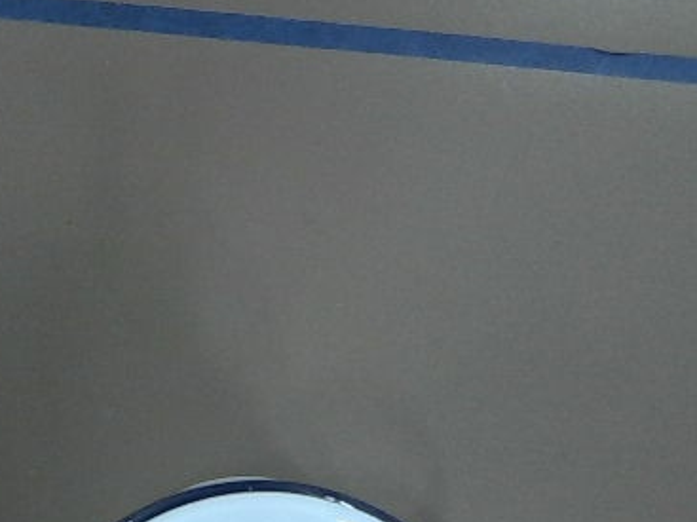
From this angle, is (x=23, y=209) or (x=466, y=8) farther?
(x=466, y=8)

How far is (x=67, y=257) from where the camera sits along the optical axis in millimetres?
289

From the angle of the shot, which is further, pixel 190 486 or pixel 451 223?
pixel 451 223

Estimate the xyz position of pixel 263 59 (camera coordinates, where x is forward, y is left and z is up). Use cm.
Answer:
(30.8, 3.0, 7.1)

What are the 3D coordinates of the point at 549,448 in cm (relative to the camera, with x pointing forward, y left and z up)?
(30.2, -6.6, -6.2)

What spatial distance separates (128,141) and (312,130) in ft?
0.210

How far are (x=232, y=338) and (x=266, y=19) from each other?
11.3 cm

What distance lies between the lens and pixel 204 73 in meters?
0.305

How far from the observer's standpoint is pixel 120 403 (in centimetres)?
28.4

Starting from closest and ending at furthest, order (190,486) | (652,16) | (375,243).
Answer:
(190,486) → (375,243) → (652,16)

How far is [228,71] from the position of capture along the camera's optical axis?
12.05 inches

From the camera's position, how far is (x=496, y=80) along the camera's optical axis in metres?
0.319

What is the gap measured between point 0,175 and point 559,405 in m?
0.204

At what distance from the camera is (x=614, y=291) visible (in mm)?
313

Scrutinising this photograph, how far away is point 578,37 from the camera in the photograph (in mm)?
325

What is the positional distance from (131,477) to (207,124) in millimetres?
122

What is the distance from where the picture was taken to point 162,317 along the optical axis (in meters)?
0.290

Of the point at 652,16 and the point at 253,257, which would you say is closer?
the point at 253,257

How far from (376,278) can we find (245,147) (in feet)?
0.209

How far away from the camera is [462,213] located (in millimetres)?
310

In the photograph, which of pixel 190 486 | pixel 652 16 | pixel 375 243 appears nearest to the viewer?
pixel 190 486

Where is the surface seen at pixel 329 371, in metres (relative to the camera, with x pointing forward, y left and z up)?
(0.295, 0.006, -0.037)
